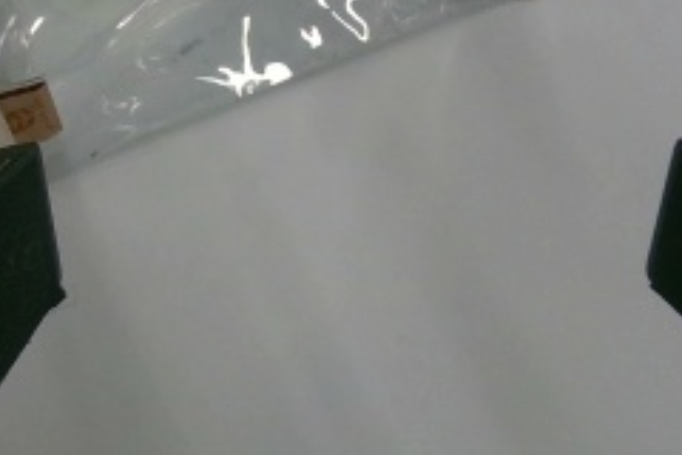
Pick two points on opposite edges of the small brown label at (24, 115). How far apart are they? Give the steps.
Physical span ≈ 1.6 cm
Opposite edges: (8, 124), (52, 102)
Span in the image = √((52 - 8)² + (124 - 102)²) = 49 px
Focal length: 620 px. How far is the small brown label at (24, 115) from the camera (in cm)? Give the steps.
Distance from the camera = focal length · physical span / span in the image = 620 · 1.6 / 49 = 20.2 cm
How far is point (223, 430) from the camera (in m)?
0.218
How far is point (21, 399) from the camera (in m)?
0.220
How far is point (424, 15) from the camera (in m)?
0.278
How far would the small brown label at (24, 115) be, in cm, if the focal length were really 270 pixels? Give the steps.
Distance from the camera = focal length · physical span / span in the image = 270 · 1.6 / 49 = 8.8 cm
